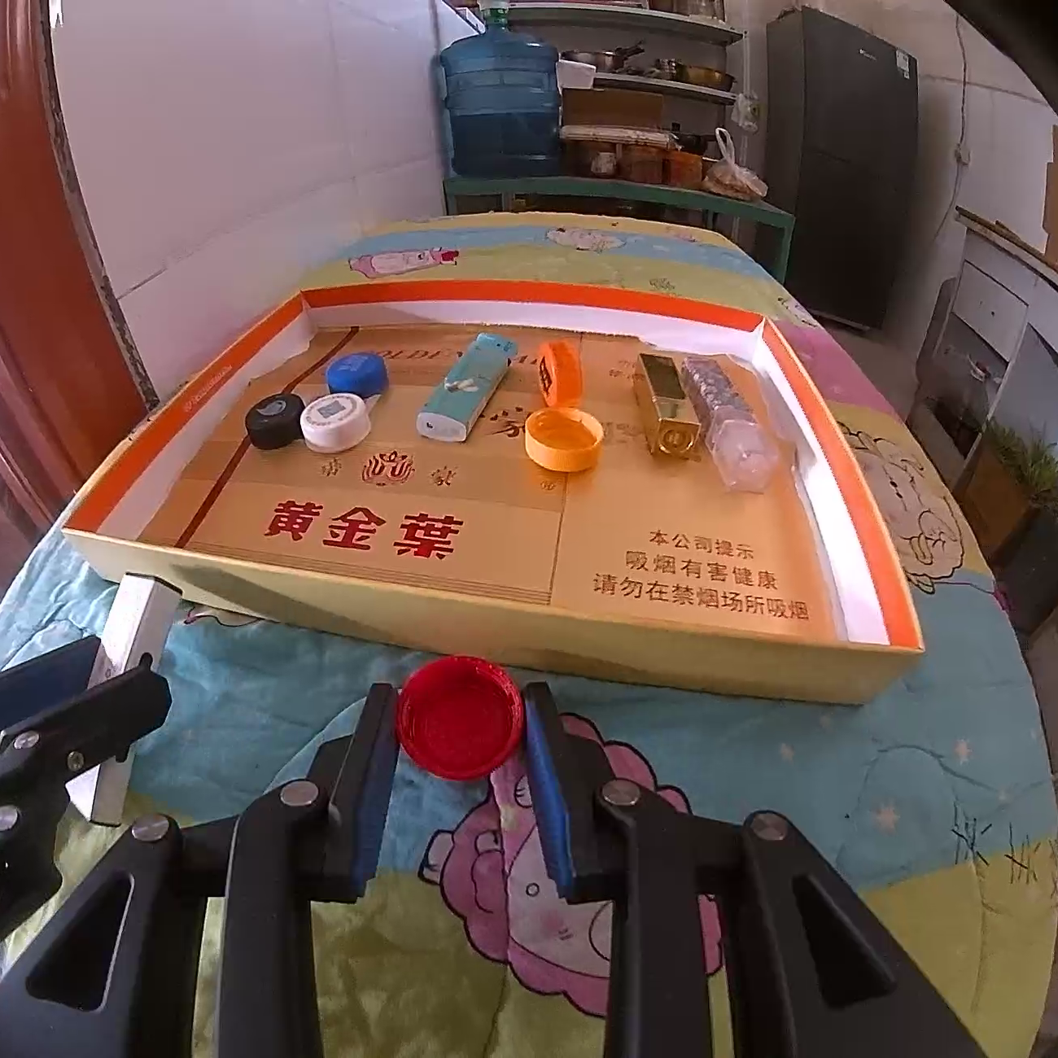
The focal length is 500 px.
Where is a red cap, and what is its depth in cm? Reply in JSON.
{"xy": [460, 718], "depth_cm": 11.8}
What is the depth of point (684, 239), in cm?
47.7
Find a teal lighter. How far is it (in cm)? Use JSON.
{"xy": [456, 402], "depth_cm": 20.3}
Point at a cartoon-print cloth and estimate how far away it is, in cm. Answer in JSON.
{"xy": [261, 699], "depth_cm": 14.1}
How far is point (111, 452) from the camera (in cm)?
27.9
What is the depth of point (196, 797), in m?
0.121
